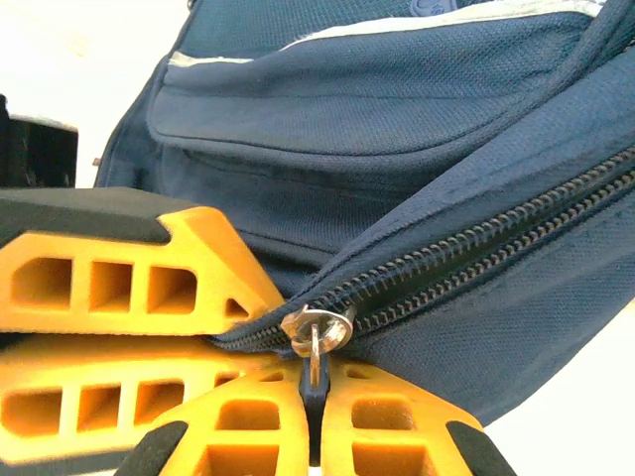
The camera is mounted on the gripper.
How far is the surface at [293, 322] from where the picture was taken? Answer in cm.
8.1 centimeters
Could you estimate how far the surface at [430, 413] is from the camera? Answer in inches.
2.6 inches
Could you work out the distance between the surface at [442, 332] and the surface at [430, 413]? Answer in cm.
2.7 centimeters
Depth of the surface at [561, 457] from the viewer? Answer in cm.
15.6 centimeters
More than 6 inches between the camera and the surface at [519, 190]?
No
